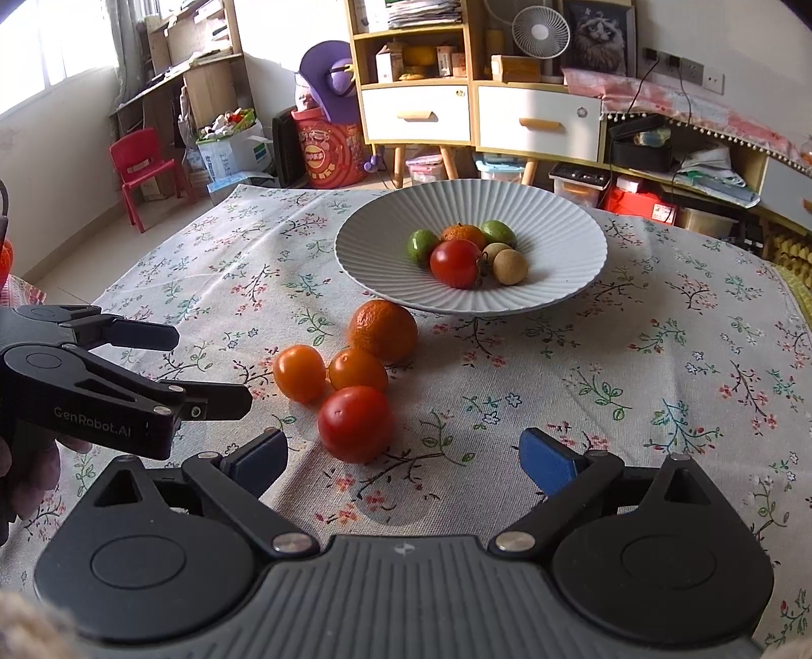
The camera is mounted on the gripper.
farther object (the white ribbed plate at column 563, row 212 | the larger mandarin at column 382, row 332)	white ribbed plate
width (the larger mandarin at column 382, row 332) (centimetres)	4.1
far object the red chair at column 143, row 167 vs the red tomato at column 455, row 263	red chair
